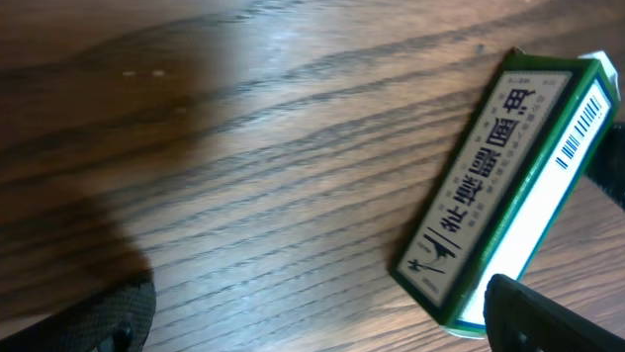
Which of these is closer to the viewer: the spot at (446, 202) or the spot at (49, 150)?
The spot at (49, 150)

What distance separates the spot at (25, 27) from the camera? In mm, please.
Approx. 70 millimeters

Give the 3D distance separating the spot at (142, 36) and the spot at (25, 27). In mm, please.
Approx. 23 millimeters

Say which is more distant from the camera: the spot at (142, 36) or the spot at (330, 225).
The spot at (330, 225)

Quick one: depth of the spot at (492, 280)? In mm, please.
Approx. 91 millimeters

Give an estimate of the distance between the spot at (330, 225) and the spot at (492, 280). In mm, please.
Approx. 52 millimeters

